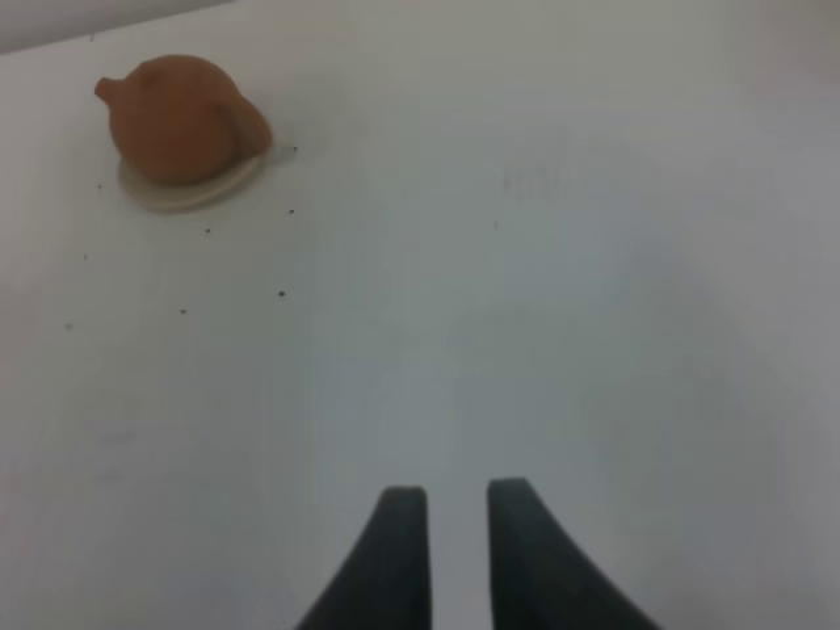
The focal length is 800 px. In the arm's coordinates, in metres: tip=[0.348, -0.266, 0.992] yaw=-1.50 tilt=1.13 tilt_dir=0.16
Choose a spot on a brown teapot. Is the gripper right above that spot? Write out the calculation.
Brown teapot: at (177, 118)
Where the gripper would land: below the image
Offset right in the image: about -0.175 m
Offset up in the image: about 0.371 m
Image right, in the arm's axes = (cos(yaw), sin(yaw)) = (cos(-1.50), sin(-1.50)) = (0.071, -0.997)
Image up, in the arm's axes = (-sin(yaw), cos(yaw)) = (0.997, 0.071)
Move = offset right * image right + offset up * image up = -0.175 * (0.071, -0.997) + 0.371 * (0.997, 0.071) = (0.357, 0.201) m
Goal = tip + move = (0.348, -0.266) + (0.357, 0.201) = (0.705, -0.065) m
Distance to move = sqrt(0.357^2 + 0.201^2) = 0.410 m
Lined up (within 0.02 m)? 0.410 >= 0.02, so no
